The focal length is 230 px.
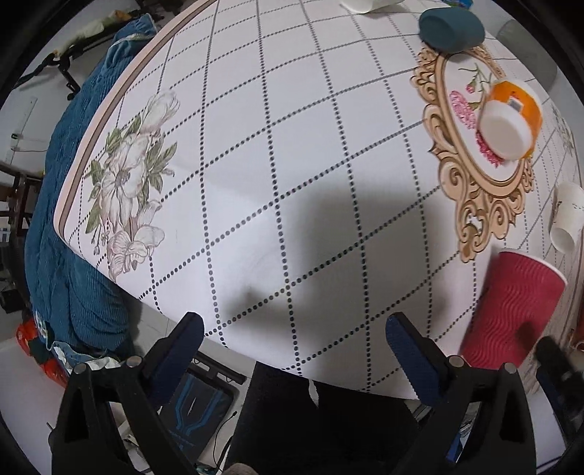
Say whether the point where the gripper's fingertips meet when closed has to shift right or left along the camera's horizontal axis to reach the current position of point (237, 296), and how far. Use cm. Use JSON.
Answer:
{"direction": "left", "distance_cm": 4.1}

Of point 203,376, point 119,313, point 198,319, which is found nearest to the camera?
point 198,319

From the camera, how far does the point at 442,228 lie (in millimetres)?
155

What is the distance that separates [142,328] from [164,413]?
475 millimetres

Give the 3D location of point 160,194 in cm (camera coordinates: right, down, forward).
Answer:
(-11.1, -4.5, 15.9)

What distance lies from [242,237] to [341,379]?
137 millimetres

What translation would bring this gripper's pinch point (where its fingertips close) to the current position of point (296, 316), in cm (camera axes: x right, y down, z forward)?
(0.3, 1.5, 2.8)

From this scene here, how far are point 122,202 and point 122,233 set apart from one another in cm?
2.8

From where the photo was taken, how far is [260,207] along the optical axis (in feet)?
0.515

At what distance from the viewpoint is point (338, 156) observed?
0.156 metres

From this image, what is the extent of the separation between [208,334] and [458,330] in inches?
8.69

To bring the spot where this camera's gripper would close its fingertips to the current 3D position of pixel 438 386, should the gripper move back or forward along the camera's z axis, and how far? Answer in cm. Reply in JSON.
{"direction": "back", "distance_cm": 7.5}

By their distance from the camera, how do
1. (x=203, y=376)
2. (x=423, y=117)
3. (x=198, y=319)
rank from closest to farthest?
(x=198, y=319), (x=423, y=117), (x=203, y=376)

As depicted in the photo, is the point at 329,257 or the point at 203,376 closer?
the point at 329,257

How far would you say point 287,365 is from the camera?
0.520 ft

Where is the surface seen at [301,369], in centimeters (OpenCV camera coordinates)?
(0.6, 9.5, 15.8)

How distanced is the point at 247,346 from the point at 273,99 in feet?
0.656

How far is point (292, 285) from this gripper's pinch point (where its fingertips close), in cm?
2.9

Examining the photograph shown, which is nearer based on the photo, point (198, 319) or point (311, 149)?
point (198, 319)

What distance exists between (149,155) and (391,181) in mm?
207

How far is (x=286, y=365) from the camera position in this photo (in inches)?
6.23

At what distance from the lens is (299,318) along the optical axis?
6.23 inches

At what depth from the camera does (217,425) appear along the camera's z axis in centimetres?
79.4

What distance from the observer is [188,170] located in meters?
0.158

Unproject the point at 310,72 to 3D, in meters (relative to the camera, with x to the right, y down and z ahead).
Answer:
(0.015, -0.158, 0.155)

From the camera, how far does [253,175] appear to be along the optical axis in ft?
0.517

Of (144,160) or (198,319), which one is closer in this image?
(198,319)
